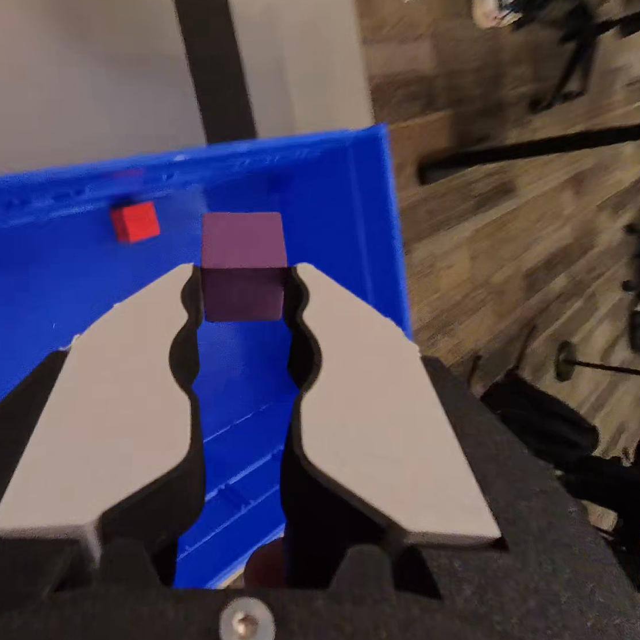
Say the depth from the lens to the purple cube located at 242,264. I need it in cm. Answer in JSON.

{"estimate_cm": 13.0}

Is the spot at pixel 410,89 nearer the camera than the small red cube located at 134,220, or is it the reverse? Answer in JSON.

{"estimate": "small red cube located at 134,220"}

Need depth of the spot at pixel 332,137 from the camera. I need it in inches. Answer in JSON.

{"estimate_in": 10.4}

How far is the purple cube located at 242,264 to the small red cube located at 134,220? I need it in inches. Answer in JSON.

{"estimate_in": 6.4}

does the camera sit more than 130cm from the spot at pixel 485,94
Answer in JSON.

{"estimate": true}

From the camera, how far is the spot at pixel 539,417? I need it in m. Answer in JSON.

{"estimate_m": 2.122}

